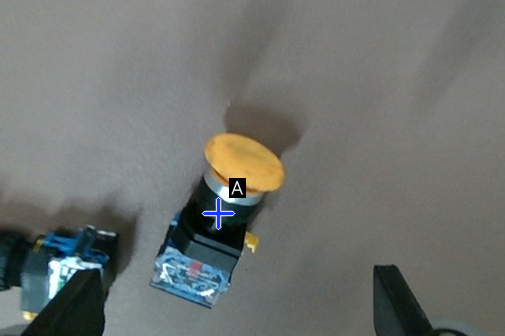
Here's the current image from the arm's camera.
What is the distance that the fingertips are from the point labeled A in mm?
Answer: 48
